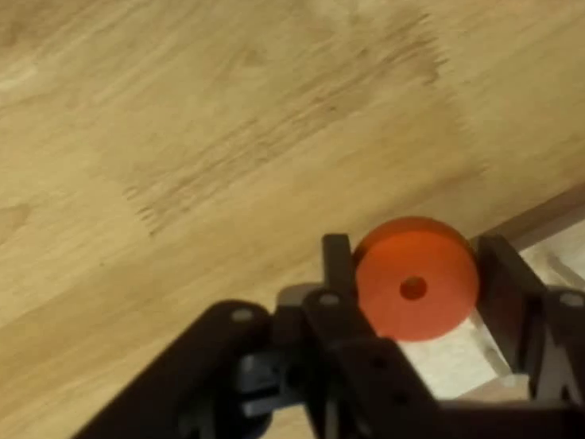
From where the picture was taken, the orange disk near (x=417, y=297) is about 6.3 in away.
The camera sees point (x=574, y=386) at a depth of 3.6 in.
The camera sees point (x=202, y=266) at a depth of 9.6 in.
Along the camera's viewing axis, point (x=363, y=192) is 9.4 in out.
Along the camera's viewing axis, point (x=404, y=130) is 9.1 in out.
